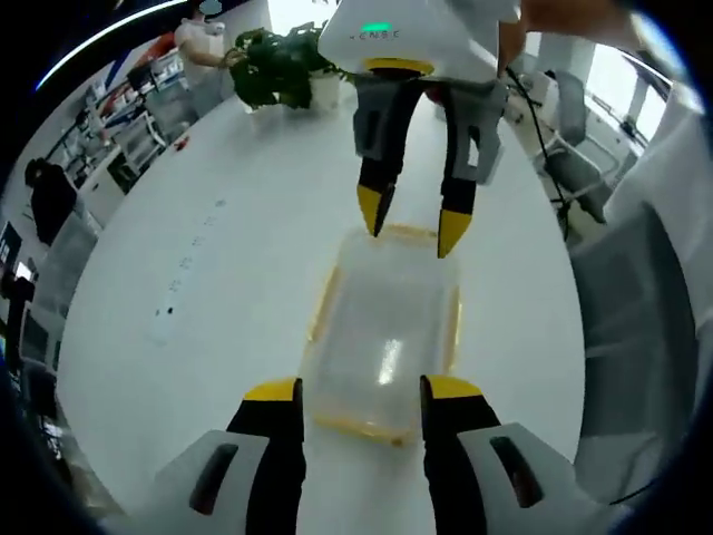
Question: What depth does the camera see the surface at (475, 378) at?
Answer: 207 mm

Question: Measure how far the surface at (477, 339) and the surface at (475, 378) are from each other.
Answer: 43 mm

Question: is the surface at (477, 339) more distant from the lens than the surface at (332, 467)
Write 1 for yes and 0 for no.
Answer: 1

